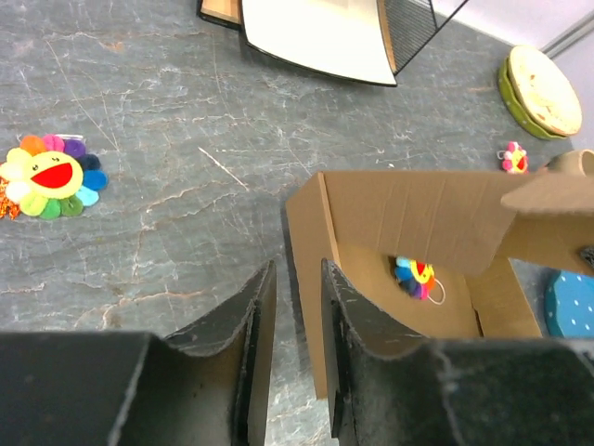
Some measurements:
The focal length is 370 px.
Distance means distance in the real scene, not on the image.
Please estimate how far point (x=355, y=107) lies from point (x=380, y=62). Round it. 7 cm
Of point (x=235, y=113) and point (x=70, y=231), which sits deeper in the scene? point (x=235, y=113)
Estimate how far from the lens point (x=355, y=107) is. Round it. 50 cm
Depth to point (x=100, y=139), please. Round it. 34 cm
